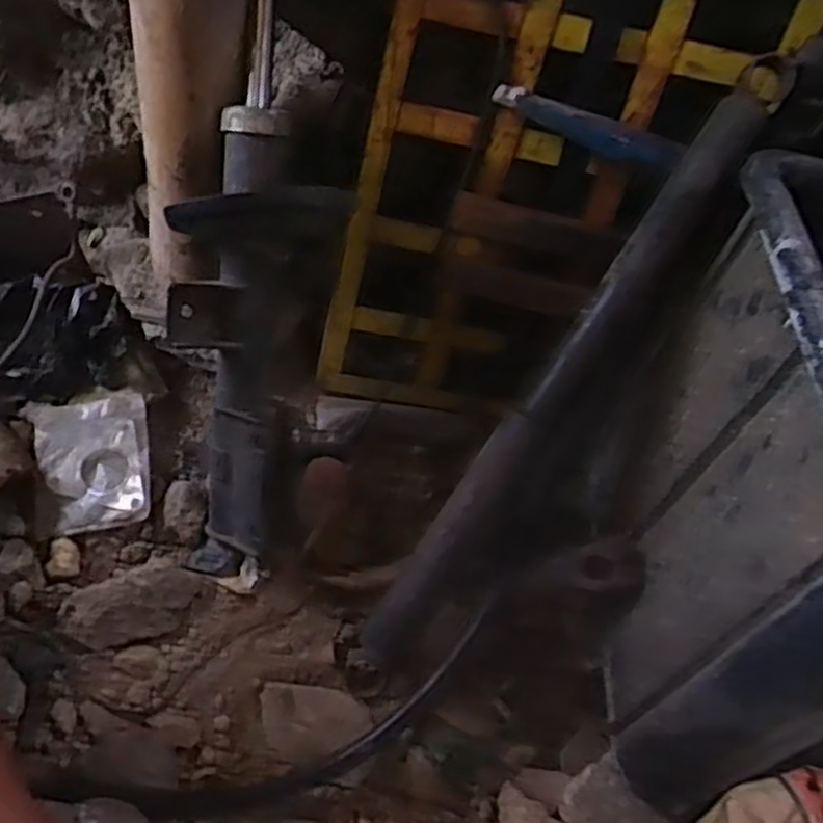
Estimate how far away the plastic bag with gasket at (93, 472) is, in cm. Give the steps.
Opposite edges: (103, 393), (102, 531)
Real size ≈ 13.6 cm
Size in pixels = √((103 - 102)² + (531 - 393)²) = 138 px
Focal length ≈ 800 px
Depth = focal length × real size / size in pixels = 800 × 13.6 / 138 = 78.8 cm
